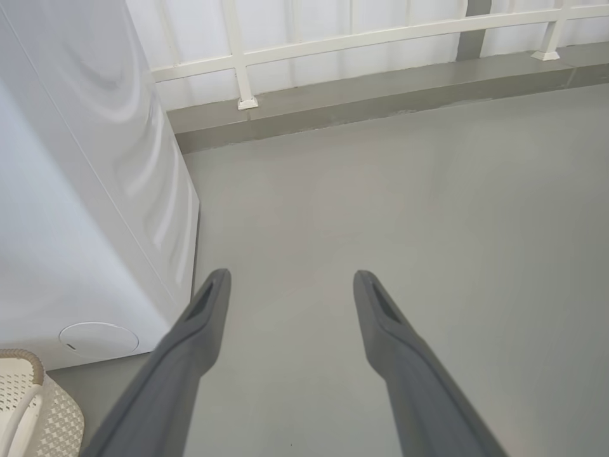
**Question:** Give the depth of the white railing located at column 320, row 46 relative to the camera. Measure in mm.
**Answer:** 929

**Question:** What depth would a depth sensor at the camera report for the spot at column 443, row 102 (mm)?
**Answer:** 1004

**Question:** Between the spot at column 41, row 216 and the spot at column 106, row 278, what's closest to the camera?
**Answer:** spot at column 41, row 216

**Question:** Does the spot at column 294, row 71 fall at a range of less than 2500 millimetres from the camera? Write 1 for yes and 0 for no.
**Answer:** 1

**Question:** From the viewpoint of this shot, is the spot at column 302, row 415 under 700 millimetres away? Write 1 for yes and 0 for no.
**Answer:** 1

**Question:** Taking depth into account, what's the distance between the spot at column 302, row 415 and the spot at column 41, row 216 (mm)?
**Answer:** 367

